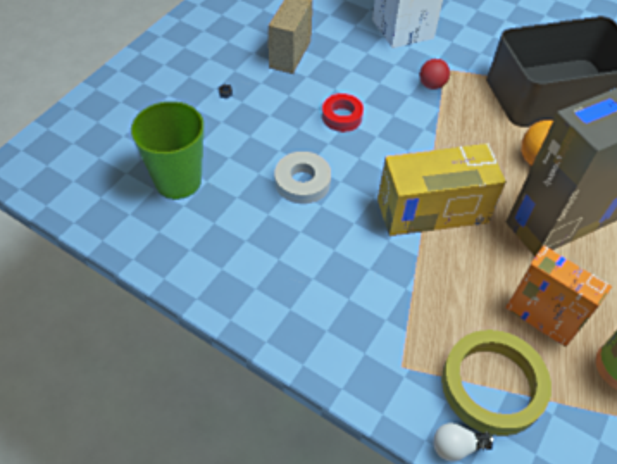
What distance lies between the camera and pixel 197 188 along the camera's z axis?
0.82m

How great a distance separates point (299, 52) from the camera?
0.94m

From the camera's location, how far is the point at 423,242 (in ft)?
2.58

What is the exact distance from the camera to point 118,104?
90.5 cm

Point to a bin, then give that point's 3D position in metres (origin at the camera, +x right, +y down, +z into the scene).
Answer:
(560,61), at (0.370, -0.252, 0.974)

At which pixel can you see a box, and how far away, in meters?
(607,157), 0.649 meters

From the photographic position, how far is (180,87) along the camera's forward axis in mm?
929

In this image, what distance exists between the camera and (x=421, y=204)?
2.446 ft

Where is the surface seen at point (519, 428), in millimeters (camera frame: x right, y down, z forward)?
(202, 188, 643)

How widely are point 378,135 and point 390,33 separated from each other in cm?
19.4

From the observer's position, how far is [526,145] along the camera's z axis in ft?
2.73

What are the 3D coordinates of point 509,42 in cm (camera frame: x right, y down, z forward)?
(27.9, -26.5, 91.8)

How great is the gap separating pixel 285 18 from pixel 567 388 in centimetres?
58.8

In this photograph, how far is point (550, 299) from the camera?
67.9 centimetres
